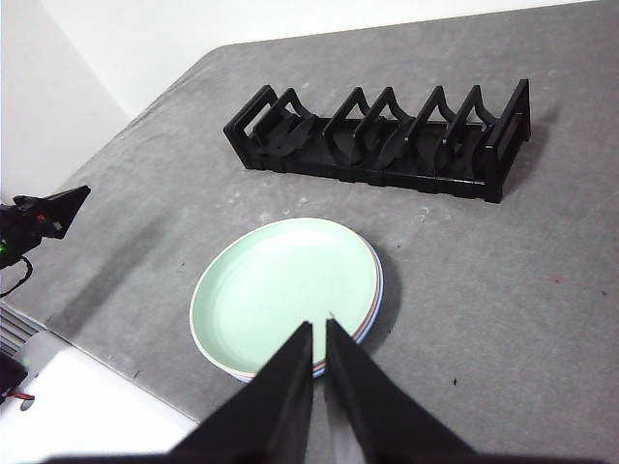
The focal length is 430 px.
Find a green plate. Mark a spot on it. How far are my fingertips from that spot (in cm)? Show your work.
Where the fingertips would meet: at (320, 335), depth: about 12.3 cm
Green plate: at (295, 271), depth: about 50.0 cm
Forward = object depth - fingertip depth = 50.0 - 12.3 = 37.7 cm
Right of the fingertips: about -2.6 cm
Down from the fingertips: about 1.7 cm
Straight-line distance = sqrt(forward^2 + right^2 + down^2) = sqrt(37.7^2 + (-2.6)^2 + 1.7^2) = 37.8 cm
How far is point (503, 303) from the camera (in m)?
0.400
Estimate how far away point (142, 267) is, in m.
0.630
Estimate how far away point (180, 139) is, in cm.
86.5
